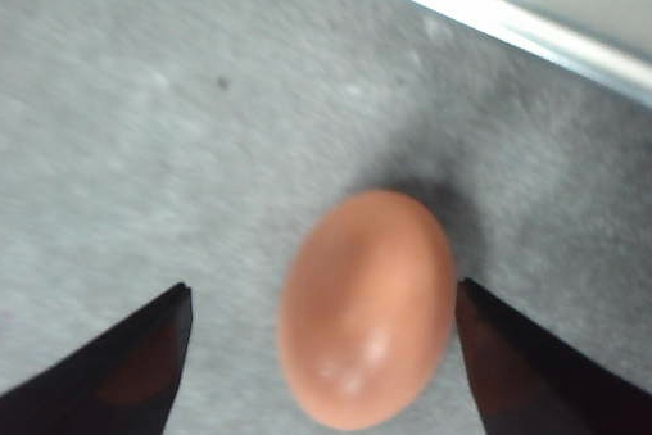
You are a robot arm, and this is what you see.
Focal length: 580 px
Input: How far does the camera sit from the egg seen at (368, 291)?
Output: Roughly 133 millimeters
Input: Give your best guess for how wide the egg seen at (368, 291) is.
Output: Roughly 42 millimeters
